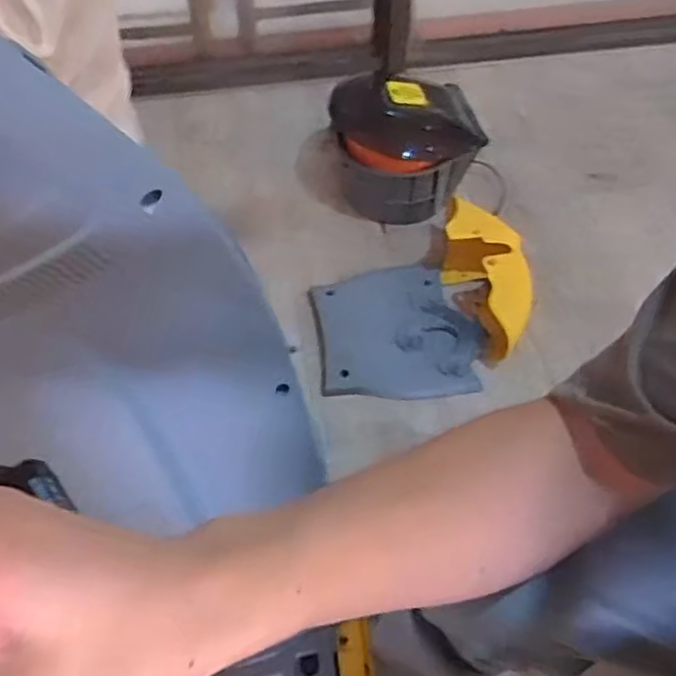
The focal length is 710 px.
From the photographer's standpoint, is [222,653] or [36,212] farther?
[36,212]

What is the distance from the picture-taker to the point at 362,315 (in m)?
1.28

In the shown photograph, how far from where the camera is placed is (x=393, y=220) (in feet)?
4.80

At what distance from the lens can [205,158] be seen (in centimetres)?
161.9

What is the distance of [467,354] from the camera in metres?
1.21

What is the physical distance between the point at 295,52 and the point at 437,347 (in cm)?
109.7

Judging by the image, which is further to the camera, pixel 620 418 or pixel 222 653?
pixel 620 418

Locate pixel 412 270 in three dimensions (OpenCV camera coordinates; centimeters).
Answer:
(14.1, -12.8, 135.0)

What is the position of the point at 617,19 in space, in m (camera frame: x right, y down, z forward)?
(0.785, -0.895, 2.002)

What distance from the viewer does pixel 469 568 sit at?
0.34 m

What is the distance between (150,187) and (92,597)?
9.54 inches

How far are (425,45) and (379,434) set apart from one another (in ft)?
3.99

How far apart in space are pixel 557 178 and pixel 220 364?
1240mm

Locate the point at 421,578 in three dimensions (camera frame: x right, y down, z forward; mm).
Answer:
(38, 108, 320)

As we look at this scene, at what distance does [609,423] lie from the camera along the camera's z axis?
355 mm

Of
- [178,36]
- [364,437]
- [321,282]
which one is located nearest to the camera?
[364,437]

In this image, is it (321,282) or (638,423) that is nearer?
(638,423)

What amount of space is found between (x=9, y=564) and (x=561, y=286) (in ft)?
4.17

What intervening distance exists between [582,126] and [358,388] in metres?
0.93

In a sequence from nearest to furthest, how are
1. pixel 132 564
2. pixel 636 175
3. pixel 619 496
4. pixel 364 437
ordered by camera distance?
pixel 132 564, pixel 619 496, pixel 364 437, pixel 636 175

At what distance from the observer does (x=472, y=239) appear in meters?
1.30

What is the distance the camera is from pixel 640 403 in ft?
1.14

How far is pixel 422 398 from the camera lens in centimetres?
117.6
